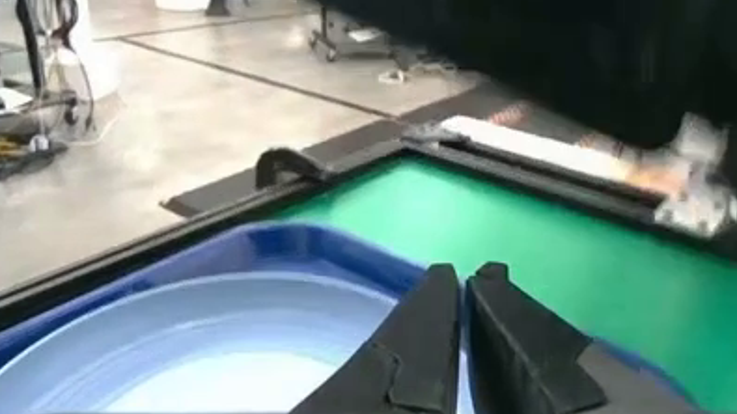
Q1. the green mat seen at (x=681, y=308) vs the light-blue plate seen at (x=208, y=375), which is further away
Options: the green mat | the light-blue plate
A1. the green mat

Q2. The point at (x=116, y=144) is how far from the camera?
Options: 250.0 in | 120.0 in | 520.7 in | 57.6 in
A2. 120.0 in

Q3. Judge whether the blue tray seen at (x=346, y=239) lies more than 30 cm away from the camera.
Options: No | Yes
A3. Yes

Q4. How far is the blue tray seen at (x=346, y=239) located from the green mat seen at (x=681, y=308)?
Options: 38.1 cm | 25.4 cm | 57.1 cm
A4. 25.4 cm

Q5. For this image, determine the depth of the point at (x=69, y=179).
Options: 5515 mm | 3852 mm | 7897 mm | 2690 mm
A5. 2690 mm

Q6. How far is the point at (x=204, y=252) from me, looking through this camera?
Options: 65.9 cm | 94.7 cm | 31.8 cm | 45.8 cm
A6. 45.8 cm

